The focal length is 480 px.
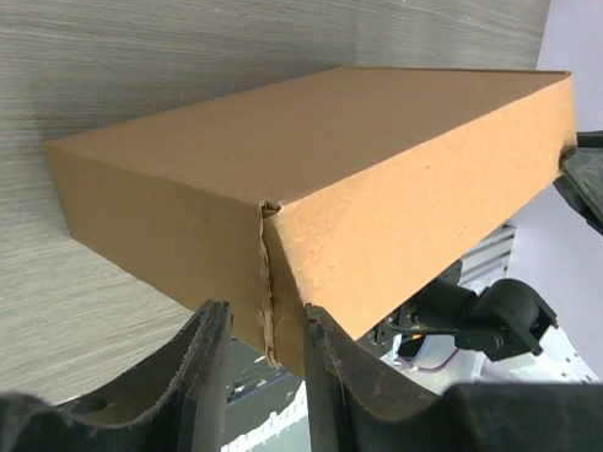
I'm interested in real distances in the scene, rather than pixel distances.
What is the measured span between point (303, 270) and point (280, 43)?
0.870 ft

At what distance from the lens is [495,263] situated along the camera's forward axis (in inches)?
32.81

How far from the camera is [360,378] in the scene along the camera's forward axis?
0.084 m

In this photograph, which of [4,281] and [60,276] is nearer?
[4,281]

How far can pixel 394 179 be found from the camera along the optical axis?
6.92 inches

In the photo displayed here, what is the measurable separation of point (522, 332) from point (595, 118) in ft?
1.341

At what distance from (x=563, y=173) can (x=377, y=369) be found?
28.1cm

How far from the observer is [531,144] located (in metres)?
0.266

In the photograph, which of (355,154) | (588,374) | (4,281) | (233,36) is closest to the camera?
(355,154)

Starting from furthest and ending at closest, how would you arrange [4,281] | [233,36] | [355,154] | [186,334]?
[233,36], [4,281], [355,154], [186,334]

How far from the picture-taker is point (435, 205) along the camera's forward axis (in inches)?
7.88

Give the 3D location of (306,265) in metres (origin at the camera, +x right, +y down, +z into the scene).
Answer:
(0.001, 0.012, 0.148)

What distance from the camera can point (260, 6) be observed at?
0.346 metres

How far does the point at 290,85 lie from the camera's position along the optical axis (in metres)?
0.350

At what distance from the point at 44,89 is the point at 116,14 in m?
0.060

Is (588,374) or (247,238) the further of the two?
(588,374)

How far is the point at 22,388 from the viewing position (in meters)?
0.279

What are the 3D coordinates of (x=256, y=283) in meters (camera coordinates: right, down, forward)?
(-0.015, 0.018, 0.154)

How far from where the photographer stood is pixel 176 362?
0.297ft

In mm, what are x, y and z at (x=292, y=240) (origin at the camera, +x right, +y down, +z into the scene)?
(-3, 4, 143)

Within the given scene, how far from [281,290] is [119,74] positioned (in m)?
0.199

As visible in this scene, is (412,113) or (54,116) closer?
(412,113)

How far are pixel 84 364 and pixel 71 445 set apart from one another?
305 millimetres
